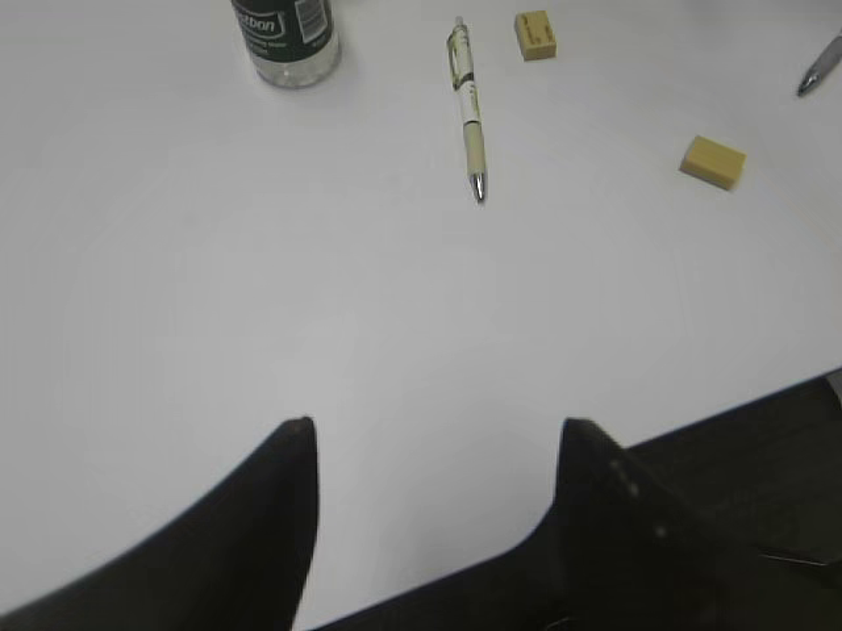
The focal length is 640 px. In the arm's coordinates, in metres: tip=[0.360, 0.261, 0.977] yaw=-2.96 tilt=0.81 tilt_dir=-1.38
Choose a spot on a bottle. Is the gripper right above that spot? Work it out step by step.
Bottle: pixel (291, 36)
Spot straight below the gripper: (430, 544)
Gap right in the picture ≈ -0.084 m
Gap up in the picture ≈ 0.280 m
Picture right, in the arm's axes = (cos(yaw), sin(yaw)) = (cos(-2.96), sin(-2.96)) = (-0.984, -0.181)
Picture up, in the arm's axes = (-sin(yaw), cos(yaw)) = (0.181, -0.984)
Move = gap right × picture right + gap up × picture up = -0.084 × (-0.984, -0.181) + 0.280 × (0.181, -0.984) = (0.133, -0.260) m
Target = tip + move = (0.360, 0.261) + (0.133, -0.260) = (0.493, 0.001) m
Distance to move = √(0.133² + (-0.260)²) = 0.292 m
Lined up (within 0.02 m)? 0.292 ≥ 0.02, so no
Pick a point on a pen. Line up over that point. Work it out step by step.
Pen: pixel (461, 58)
Spot straight below the gripper: (430, 544)
Gap right in the picture ≈ 0.019 m
Gap up in the picture ≈ 0.298 m
Picture right, in the arm's axes = (cos(yaw), sin(yaw)) = (cos(-2.96), sin(-2.96)) = (-0.984, -0.181)
Picture up, in the arm's axes = (-sin(yaw), cos(yaw)) = (0.181, -0.984)
Move = gap right × picture right + gap up × picture up = 0.019 × (-0.984, -0.181) + 0.298 × (0.181, -0.984) = (0.035, -0.297) m
Target = tip + move = (0.360, 0.261) + (0.035, -0.297) = (0.395, -0.036) m
Distance to move = √(0.035² + (-0.297)²) = 0.299 m
Lined up before moving (within 0.02 m)? 0.299 ≥ 0.02, so no
